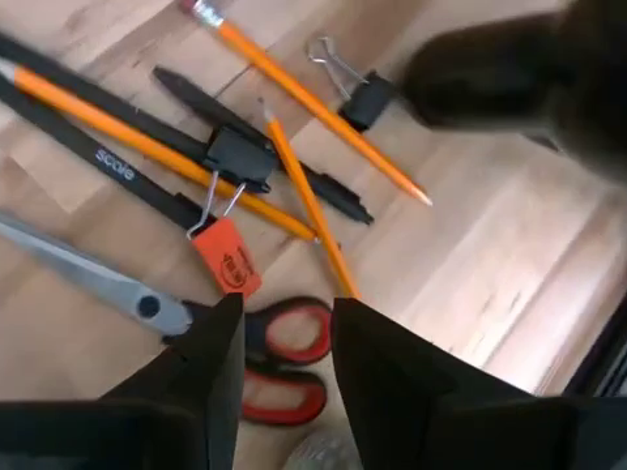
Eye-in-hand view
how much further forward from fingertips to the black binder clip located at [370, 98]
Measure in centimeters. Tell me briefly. About 15.3 centimetres, forward only.
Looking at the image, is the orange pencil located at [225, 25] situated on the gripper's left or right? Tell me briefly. I'm going with left.
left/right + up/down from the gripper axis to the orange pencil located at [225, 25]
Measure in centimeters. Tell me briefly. Shift 2.4 centimetres left and 7.8 centimetres up.
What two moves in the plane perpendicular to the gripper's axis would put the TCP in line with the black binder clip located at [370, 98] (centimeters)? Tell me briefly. Move 5.5 centimetres right and 4.4 centimetres up.
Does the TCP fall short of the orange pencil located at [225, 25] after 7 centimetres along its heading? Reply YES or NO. YES
